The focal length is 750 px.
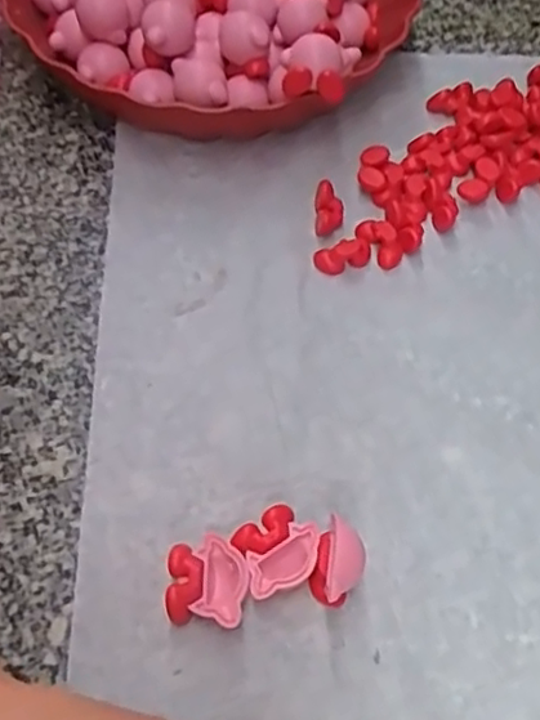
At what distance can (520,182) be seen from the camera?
42.9 centimetres

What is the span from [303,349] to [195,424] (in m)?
0.068

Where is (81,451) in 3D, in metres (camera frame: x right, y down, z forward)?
(-0.086, 0.042, 0.348)

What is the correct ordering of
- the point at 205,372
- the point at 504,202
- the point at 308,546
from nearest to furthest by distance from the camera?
the point at 308,546 → the point at 205,372 → the point at 504,202

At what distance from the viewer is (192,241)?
406 mm

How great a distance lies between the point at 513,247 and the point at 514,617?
0.203m

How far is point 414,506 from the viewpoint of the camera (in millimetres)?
343

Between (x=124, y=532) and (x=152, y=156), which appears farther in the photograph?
(x=152, y=156)

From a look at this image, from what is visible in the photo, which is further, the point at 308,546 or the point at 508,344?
the point at 508,344

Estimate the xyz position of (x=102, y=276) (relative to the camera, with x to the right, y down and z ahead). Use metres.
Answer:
(-0.087, -0.043, 0.394)

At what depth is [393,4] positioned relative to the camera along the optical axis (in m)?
0.466

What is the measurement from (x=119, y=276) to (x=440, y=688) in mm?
249

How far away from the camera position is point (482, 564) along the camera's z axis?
33.1 cm

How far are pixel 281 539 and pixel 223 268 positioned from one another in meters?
0.150

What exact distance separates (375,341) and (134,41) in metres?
0.230

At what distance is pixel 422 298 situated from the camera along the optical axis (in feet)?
1.312

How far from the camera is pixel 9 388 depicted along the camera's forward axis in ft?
1.185

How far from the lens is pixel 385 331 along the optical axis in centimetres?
38.8

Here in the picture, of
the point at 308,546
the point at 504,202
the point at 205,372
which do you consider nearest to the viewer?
the point at 308,546

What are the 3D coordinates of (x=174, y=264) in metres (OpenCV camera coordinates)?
(-0.050, -0.050, 0.399)

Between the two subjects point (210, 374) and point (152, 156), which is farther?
point (152, 156)

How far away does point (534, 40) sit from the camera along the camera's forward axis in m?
0.507

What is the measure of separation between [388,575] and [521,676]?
0.223ft
